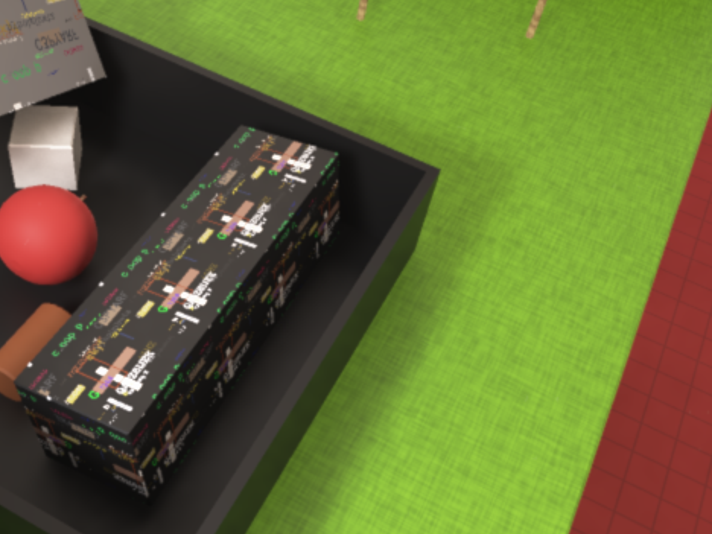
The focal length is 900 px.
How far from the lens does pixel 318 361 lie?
1.465 feet

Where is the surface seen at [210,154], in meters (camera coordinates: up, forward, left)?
(0.078, 0.619, 0.101)

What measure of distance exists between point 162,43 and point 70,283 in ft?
0.817

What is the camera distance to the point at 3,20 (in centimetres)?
49.9

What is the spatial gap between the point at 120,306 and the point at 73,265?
75 millimetres

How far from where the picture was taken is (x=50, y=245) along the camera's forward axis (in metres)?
0.496

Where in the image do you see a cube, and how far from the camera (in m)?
(46, 146), 0.556 m

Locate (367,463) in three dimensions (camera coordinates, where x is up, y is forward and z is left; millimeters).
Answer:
(-108, 499, -6)

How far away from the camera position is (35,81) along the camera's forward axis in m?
0.516

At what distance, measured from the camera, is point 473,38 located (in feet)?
2.524

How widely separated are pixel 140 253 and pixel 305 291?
12.2 centimetres

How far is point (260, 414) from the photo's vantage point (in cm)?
50.4

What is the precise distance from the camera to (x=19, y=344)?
1.554 ft

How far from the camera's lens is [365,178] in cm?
57.1
